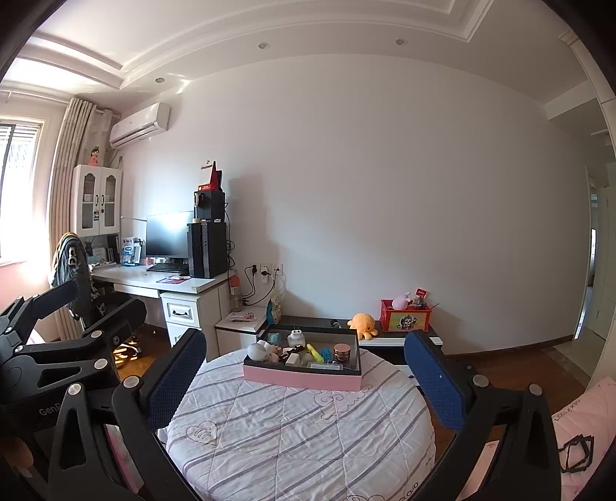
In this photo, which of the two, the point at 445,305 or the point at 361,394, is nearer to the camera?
the point at 361,394

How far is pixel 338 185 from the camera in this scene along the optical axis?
1621 millimetres

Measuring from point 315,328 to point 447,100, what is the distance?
2060 millimetres

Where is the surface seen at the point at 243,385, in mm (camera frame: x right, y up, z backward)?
(-145, -295, -511)

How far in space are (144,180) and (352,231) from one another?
203.6 centimetres

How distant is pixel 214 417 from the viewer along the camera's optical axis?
0.384 meters

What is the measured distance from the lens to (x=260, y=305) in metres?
1.797

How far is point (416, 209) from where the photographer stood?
5.096ft

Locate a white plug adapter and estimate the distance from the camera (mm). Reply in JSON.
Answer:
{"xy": [295, 336], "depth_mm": 691}

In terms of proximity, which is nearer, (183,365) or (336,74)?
(183,365)

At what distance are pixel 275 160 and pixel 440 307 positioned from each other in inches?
66.64

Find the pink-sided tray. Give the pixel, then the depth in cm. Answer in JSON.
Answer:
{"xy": [300, 376], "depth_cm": 51.2}

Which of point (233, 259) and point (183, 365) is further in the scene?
point (233, 259)

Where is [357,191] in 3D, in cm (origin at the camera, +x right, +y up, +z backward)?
(38.0, 51.3, -160.7)

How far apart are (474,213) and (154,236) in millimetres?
2624

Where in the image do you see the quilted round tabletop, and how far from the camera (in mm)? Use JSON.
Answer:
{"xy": [292, 432], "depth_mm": 370}

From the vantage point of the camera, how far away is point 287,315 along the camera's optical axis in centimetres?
179.7

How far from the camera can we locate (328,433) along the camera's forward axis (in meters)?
0.367

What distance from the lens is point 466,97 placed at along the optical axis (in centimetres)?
131.4

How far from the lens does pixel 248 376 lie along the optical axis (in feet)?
1.748
